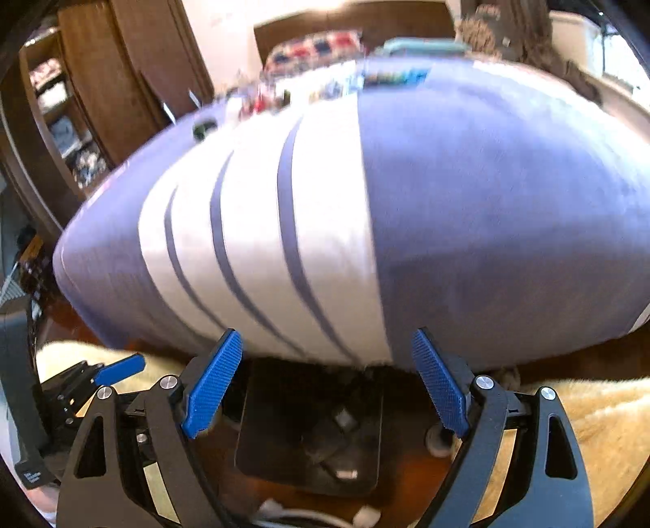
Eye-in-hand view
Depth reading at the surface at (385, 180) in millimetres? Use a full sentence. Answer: Measured from the camera, the surface at (385, 180) is 127 millimeters away.
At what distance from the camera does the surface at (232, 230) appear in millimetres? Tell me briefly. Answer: The surface at (232, 230) sits 155 millimeters from the camera.
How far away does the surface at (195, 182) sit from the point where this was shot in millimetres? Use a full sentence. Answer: The distance between the lens and the surface at (195, 182) is 172 millimeters.
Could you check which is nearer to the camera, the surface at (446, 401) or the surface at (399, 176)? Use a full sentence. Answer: Comparing how far the surface at (446, 401) and the surface at (399, 176) are from the camera, the nearer is the surface at (446, 401).
